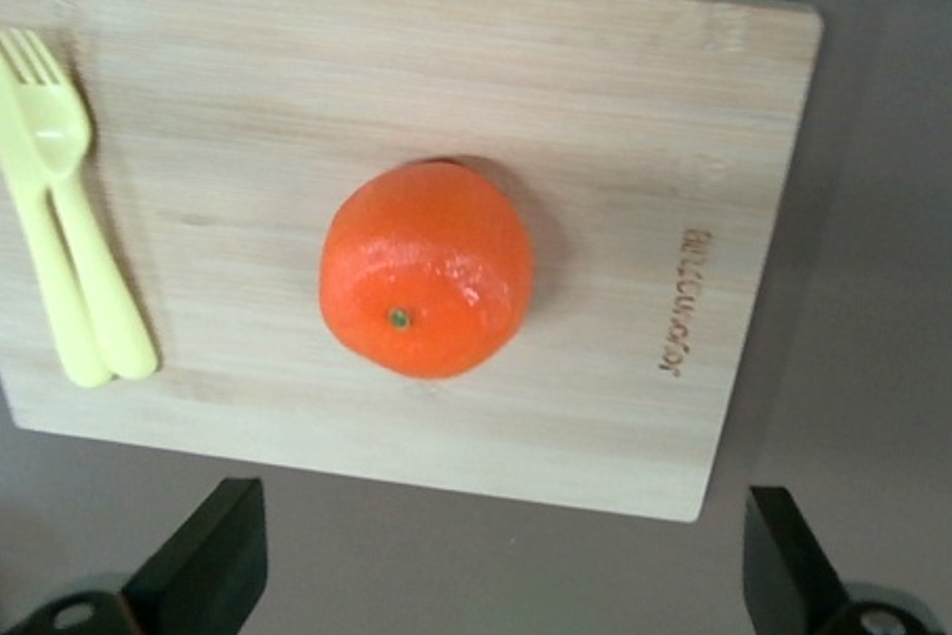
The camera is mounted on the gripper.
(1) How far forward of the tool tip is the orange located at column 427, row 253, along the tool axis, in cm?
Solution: That'd be 9.9 centimeters.
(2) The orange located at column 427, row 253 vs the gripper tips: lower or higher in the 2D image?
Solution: The orange located at column 427, row 253 is higher in the 2D image.
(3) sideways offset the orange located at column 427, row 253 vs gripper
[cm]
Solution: Roughly 3.1 centimeters left for the orange located at column 427, row 253.
